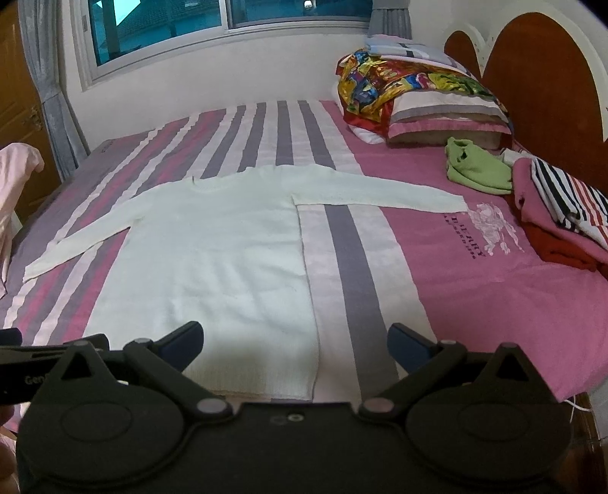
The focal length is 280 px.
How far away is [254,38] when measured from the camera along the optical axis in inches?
42.17

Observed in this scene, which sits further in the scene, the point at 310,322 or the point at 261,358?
the point at 310,322

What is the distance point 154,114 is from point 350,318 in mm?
1474

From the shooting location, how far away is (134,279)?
0.436 metres

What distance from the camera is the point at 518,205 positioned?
1.560 ft

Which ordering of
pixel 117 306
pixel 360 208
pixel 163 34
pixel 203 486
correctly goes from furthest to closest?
pixel 163 34 > pixel 360 208 > pixel 117 306 > pixel 203 486

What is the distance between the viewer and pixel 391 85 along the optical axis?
66.5cm

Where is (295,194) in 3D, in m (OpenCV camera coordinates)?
(-0.008, -0.135, 0.591)

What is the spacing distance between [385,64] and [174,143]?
32.81 inches

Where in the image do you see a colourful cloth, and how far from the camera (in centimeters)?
(410, 91), 63.7 centimeters

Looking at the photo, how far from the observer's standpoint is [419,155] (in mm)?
732

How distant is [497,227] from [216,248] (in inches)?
22.30

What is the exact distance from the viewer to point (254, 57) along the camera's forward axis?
1.119 meters

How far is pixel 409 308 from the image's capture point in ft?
1.197

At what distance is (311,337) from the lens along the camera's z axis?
345 millimetres

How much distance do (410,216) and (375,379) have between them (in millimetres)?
339

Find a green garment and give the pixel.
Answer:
[474,167]

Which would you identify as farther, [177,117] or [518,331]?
[177,117]

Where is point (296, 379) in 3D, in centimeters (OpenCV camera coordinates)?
(-0.3, 14.0, 30.5)
